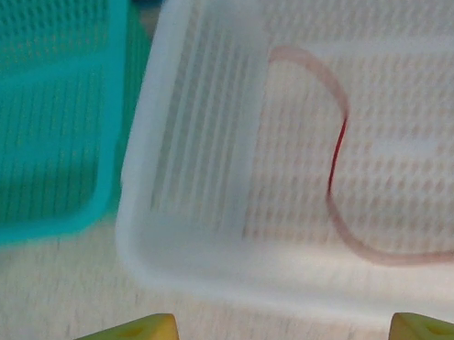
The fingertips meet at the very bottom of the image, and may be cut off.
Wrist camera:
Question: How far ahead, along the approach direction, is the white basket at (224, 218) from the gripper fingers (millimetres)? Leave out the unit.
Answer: 196

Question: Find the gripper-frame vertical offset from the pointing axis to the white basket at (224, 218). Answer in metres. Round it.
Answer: down 0.08

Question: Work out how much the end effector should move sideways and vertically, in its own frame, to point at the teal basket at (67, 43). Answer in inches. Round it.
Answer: left 9 / up 2

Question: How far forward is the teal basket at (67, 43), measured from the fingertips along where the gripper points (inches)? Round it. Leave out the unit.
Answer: 14

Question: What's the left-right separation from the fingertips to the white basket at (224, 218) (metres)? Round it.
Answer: left 0.05

